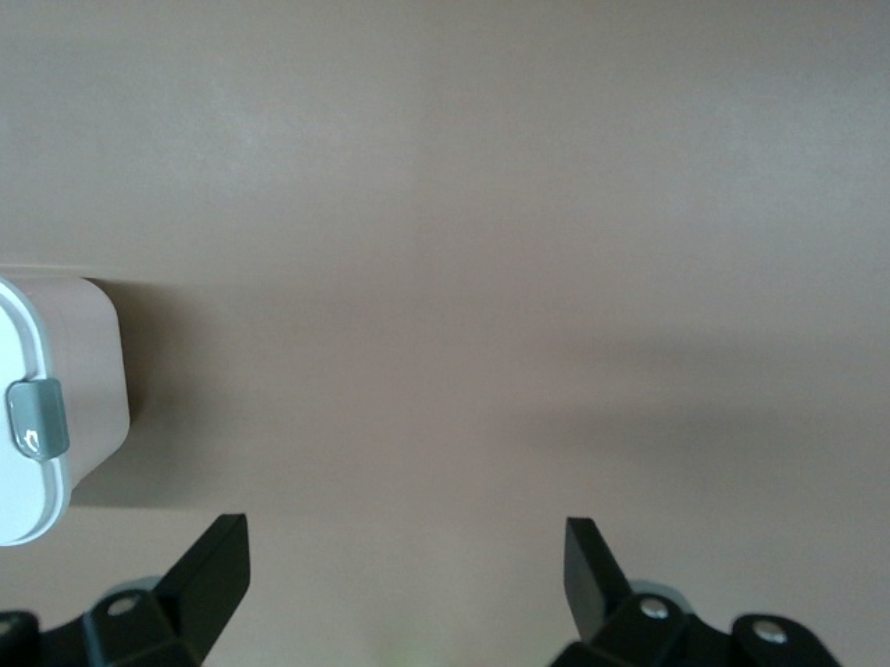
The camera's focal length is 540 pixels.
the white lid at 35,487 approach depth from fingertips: 262 mm.
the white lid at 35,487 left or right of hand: Left.
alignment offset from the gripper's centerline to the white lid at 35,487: 321 mm left; 94 mm down.
